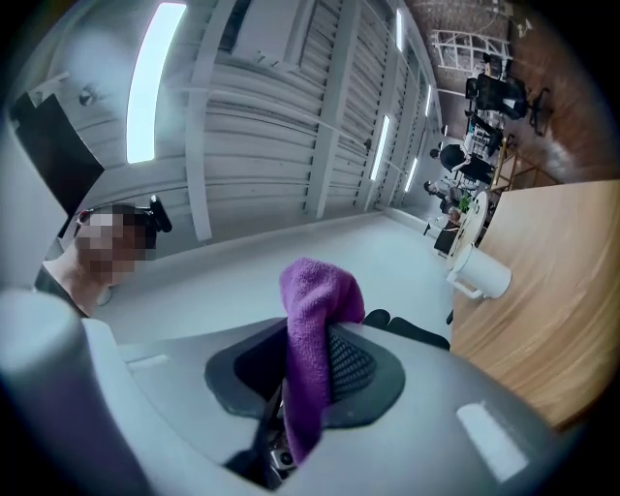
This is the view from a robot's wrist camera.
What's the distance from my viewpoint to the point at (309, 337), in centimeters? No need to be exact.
8 cm

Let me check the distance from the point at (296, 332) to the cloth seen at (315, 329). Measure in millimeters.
12 mm

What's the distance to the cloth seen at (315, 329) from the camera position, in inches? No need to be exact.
3 in

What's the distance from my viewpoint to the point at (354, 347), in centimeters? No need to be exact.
7 cm

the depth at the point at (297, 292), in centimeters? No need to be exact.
10 cm

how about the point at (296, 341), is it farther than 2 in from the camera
yep

